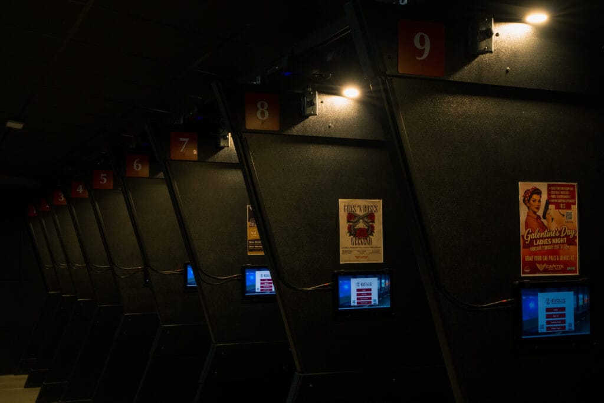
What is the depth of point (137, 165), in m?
5.527
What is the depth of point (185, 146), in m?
4.440
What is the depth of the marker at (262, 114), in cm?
335.9
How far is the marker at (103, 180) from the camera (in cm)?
661.8
